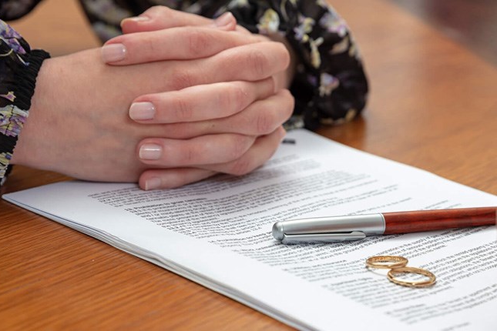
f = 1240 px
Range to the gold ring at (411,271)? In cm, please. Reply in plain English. The depth of the gold ring at (411,271) is 55.4 cm.
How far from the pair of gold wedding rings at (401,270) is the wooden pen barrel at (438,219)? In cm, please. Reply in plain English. A string stretched from the wooden pen barrel at (438,219) to the pair of gold wedding rings at (401,270) would measure 5.9 cm.
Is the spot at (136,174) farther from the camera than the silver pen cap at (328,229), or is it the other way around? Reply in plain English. Looking at the spot at (136,174) and the silver pen cap at (328,229), the one further back is the spot at (136,174).
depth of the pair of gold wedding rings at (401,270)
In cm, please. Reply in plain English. The photo places the pair of gold wedding rings at (401,270) at a depth of 55.4 cm.
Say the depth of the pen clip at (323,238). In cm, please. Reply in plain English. The estimated depth of the pen clip at (323,238) from the camera is 58.9 cm.
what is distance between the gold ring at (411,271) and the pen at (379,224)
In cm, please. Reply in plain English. The direct distance between the gold ring at (411,271) and the pen at (379,224) works out to 4.8 cm.
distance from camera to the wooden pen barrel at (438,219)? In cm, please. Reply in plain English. The wooden pen barrel at (438,219) is at a depth of 60.5 cm.
